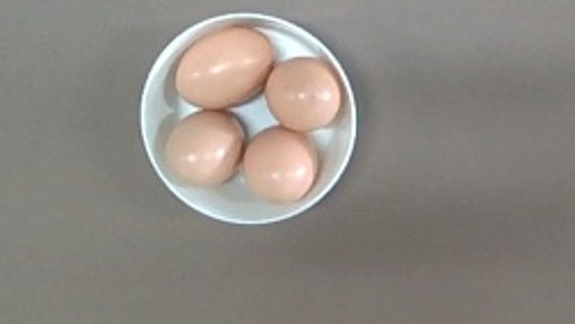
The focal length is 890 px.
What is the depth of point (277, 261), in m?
0.551
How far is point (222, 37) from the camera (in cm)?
49.2
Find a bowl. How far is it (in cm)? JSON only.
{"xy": [231, 201], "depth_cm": 50.5}
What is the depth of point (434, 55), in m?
0.528
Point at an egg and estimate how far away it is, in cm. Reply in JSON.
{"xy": [227, 65], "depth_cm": 49.0}
